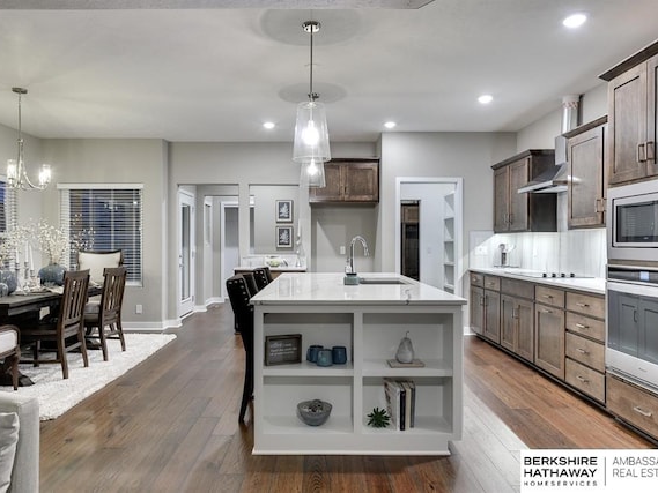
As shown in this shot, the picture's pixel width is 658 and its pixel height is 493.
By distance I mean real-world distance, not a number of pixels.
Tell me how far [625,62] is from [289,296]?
259 cm

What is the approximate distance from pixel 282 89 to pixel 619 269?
3227 millimetres

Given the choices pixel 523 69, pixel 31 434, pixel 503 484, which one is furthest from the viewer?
pixel 523 69

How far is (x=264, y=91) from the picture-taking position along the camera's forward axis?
14.7ft

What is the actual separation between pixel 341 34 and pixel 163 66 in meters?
1.60

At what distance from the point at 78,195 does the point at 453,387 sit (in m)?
6.12

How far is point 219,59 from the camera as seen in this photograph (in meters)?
3.66

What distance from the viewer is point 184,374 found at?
4125 millimetres

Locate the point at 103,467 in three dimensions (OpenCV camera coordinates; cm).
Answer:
(-122, 120, 241)

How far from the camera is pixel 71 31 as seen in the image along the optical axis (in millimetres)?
3169

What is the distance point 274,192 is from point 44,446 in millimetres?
5317

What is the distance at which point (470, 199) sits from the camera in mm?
6125

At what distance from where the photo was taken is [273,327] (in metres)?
2.79

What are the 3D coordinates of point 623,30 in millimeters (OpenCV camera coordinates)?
(2093, -1537, 3262)

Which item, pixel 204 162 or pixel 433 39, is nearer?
pixel 433 39

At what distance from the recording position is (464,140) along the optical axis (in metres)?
6.13

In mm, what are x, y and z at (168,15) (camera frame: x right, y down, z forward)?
(-1061, -1525, 2945)

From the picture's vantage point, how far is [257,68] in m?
3.87

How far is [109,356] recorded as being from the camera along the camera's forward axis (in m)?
4.74

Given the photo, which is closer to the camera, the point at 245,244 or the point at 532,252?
the point at 532,252

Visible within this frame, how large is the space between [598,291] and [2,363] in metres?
4.86

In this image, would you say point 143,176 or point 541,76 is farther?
point 143,176

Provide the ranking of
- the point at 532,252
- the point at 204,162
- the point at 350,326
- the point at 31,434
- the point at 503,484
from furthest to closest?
the point at 204,162, the point at 532,252, the point at 350,326, the point at 503,484, the point at 31,434
